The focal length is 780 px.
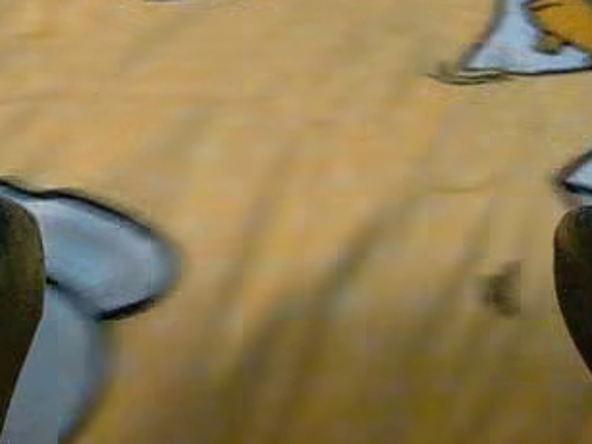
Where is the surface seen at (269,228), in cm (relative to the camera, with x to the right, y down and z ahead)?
(-1.2, 0.3, 32.0)

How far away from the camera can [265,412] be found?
0.998 ft

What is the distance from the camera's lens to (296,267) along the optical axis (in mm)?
312

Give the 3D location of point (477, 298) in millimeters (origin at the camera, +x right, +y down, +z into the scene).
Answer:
(70, 29, 318)

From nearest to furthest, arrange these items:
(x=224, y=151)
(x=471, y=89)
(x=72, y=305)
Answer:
(x=72, y=305) < (x=224, y=151) < (x=471, y=89)

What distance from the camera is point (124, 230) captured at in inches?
12.17

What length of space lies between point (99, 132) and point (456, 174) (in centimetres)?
15.8

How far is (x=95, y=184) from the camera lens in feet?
1.045

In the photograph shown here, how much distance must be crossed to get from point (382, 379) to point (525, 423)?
2.39 inches

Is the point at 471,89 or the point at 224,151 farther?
the point at 471,89

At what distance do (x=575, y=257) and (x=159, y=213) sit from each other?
23.2 cm

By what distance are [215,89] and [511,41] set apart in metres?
0.189

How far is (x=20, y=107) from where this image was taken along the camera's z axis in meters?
0.347

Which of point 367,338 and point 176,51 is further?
point 176,51

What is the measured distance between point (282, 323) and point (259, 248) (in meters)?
0.031

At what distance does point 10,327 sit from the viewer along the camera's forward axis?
0.293 feet

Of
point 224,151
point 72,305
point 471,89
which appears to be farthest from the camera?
point 471,89

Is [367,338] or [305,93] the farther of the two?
[305,93]

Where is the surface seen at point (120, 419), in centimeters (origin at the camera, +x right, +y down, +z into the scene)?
(-6.6, 7.4, 29.7)

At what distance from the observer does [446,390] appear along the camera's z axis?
31.3 centimetres

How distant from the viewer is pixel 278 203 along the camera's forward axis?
1.078ft

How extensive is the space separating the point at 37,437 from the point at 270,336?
94 mm

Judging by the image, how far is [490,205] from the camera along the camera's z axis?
34.1cm
